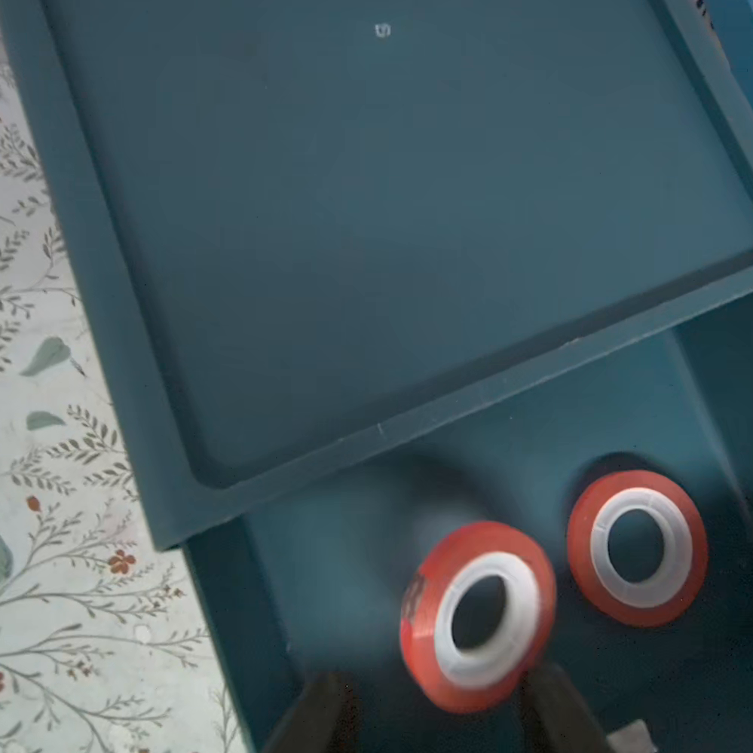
1. Measure the gap from the fingertips to the red tape roll @ [467, 680].
2.7 inches in a straight line.
